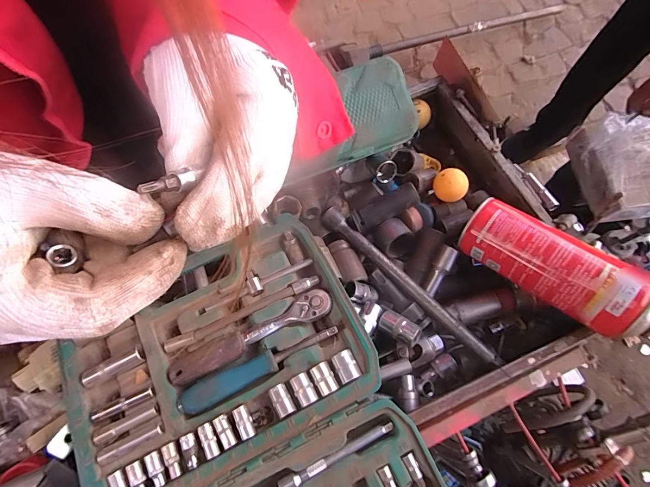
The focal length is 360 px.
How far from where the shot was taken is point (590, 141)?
962 mm

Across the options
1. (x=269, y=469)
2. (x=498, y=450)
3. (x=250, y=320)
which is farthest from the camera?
(x=498, y=450)

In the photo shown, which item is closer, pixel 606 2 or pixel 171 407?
pixel 171 407

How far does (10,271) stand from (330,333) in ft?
0.78

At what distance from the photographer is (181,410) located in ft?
1.00

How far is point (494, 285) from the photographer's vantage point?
1.315ft

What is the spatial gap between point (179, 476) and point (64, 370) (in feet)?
0.45

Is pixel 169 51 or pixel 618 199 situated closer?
pixel 169 51

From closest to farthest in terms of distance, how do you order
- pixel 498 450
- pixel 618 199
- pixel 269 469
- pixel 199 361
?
pixel 269 469, pixel 199 361, pixel 498 450, pixel 618 199

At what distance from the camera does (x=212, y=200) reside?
0.547 feet

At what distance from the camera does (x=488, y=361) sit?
36.1 cm

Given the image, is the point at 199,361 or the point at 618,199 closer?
the point at 199,361

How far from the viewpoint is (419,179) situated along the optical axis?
1.431 ft

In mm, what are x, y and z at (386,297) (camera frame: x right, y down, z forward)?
(67, 58, 396)

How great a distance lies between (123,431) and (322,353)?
0.17 metres

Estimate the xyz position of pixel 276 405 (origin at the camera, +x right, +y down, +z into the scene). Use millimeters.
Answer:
(-40, 134, 300)

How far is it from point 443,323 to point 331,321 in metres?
0.12

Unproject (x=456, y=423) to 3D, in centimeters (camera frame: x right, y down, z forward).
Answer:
(12.1, 16.6, 33.4)

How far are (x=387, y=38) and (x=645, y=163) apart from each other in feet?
3.41

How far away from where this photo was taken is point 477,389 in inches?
12.99

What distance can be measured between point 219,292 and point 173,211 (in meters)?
0.18

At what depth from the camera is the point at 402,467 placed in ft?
0.95

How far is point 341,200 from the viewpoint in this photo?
17.96 inches
